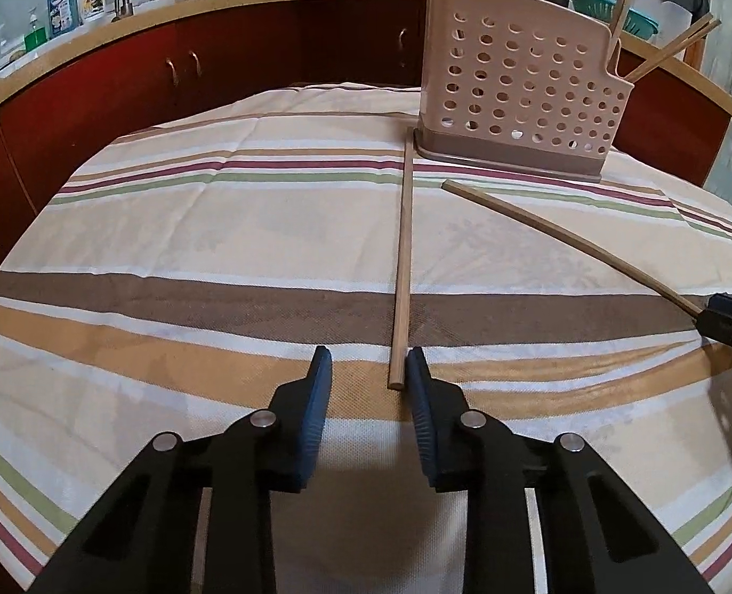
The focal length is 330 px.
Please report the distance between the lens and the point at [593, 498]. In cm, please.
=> 5.0 cm
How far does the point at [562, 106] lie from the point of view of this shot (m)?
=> 0.188 m
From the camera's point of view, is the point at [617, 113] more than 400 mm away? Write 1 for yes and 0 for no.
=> 0
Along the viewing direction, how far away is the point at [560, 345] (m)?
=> 0.136 m
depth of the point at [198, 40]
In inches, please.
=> 18.4 in
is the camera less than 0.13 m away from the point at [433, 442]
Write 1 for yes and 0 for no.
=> 1
